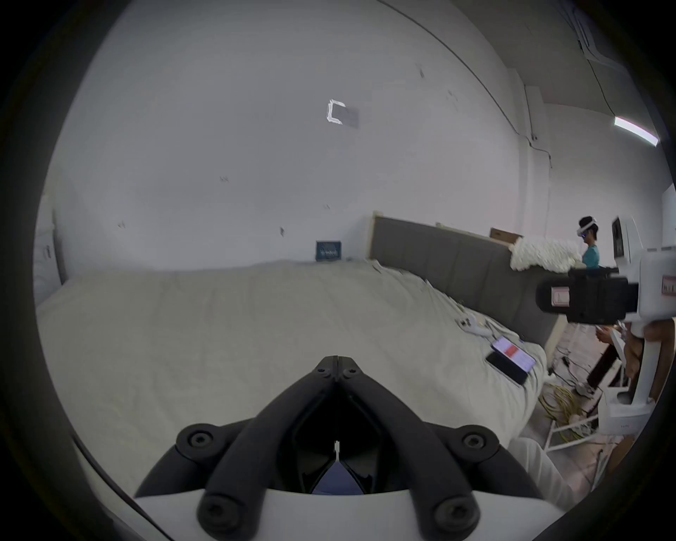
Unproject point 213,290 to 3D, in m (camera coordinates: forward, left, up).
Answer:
(0.675, 0.485, -0.076)

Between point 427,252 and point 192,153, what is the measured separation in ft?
4.265

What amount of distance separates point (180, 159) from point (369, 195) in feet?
3.909

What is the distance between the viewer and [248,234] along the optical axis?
1.023 m

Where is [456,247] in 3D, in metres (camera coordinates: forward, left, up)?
(0.755, -0.504, 0.101)

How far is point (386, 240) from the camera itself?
3.846 feet

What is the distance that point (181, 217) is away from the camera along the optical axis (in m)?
0.812

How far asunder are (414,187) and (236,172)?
1309 millimetres

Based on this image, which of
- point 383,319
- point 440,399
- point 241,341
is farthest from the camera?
point 383,319

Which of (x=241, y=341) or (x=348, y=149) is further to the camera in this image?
(x=348, y=149)

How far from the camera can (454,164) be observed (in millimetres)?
1626

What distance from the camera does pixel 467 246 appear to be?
708 mm

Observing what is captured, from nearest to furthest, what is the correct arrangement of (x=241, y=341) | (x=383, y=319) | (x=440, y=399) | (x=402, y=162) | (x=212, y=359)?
(x=440, y=399)
(x=212, y=359)
(x=241, y=341)
(x=383, y=319)
(x=402, y=162)

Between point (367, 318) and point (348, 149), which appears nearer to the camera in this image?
point (367, 318)

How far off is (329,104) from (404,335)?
4.329 ft

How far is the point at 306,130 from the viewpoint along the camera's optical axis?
969 mm

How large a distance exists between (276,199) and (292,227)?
192 millimetres

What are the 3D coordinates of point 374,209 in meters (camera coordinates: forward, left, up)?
(1.364, -0.258, 0.442)

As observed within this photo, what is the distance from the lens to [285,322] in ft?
1.841

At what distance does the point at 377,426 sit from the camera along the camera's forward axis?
5.6 cm

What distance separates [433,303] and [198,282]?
3.249 feet

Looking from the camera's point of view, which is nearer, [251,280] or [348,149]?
[251,280]

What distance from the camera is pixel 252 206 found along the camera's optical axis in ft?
3.237
